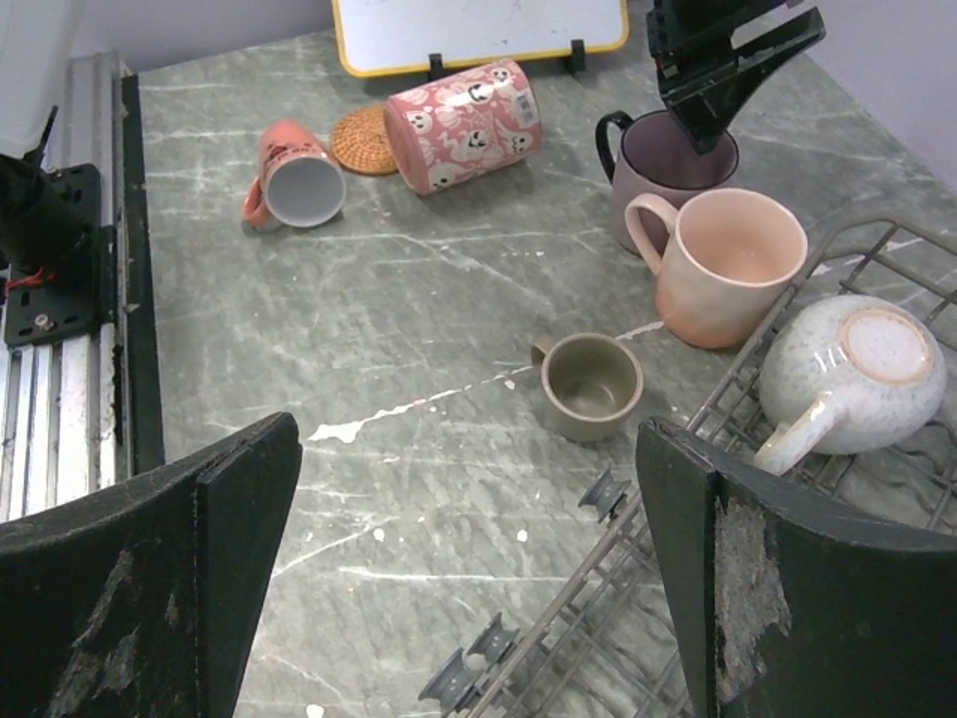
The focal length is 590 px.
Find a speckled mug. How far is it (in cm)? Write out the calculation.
Pixel: (853, 380)
Edge pixels: (819, 300), (860, 452)
Size in the image = √((860 - 819)² + (452 - 300)²) = 157 px
Real size ≈ 9.5 cm
Depth = focal length × real size / size in the image = 590 × 9.5 / 157 = 35.7 cm
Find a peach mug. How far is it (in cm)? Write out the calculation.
Pixel: (296, 190)
Edge pixels: (288, 223), (312, 133)
Size in the image = √((312 - 288)² + (223 - 133)²) = 93 px
Real size ≈ 7.8 cm
Depth = focal length × real size / size in the image = 590 × 7.8 / 93 = 49.5 cm
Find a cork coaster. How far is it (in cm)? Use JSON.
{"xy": [361, 142], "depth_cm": 57.5}
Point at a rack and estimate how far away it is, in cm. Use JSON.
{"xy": [576, 664], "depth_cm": 34.4}
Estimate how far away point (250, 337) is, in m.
0.471
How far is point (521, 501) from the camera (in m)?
0.398
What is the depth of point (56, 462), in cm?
42.1
